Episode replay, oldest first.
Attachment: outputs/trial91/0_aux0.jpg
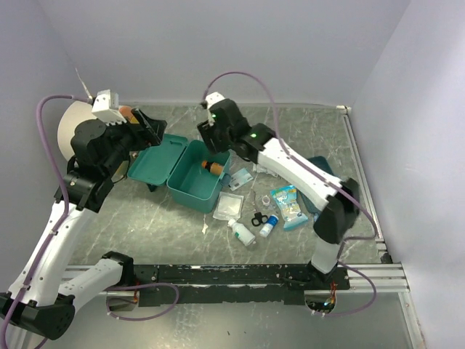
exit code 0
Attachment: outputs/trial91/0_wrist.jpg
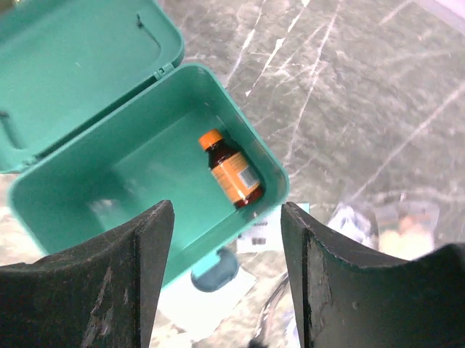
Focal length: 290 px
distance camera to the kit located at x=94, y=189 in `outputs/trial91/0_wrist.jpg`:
36.6 cm
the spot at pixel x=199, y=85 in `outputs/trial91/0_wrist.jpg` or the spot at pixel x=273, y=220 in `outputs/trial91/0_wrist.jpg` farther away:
the spot at pixel x=273, y=220 in `outputs/trial91/0_wrist.jpg`
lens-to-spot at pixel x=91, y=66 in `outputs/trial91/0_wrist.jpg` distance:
29.5 cm
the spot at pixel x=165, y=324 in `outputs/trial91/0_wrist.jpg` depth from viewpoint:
36.8 cm
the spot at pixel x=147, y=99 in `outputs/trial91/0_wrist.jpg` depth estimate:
26.9 cm
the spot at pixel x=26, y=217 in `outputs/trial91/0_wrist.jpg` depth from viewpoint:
25.1 cm
